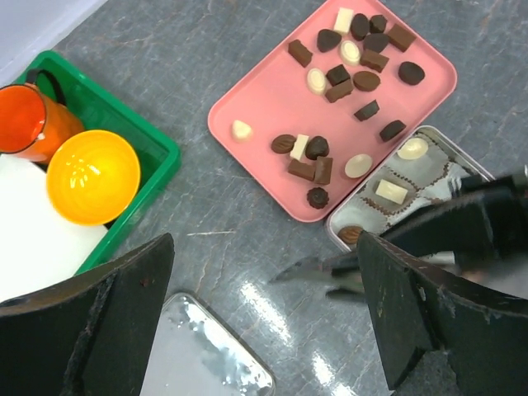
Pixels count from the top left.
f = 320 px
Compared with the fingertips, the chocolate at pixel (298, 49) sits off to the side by 4 cm to the right.
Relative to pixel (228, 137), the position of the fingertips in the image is lower.
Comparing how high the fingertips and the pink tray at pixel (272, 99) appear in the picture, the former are lower.
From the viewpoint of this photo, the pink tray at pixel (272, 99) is 46 cm away.
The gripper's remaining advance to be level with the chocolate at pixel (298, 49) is 37 cm.
